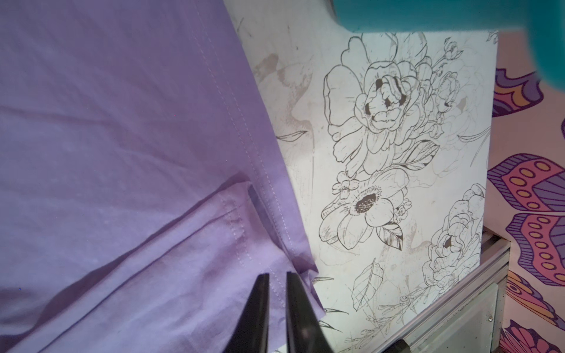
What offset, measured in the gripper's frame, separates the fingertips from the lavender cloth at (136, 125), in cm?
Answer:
7.5 cm to the left, then 6.2 cm up, then 4.0 cm forward
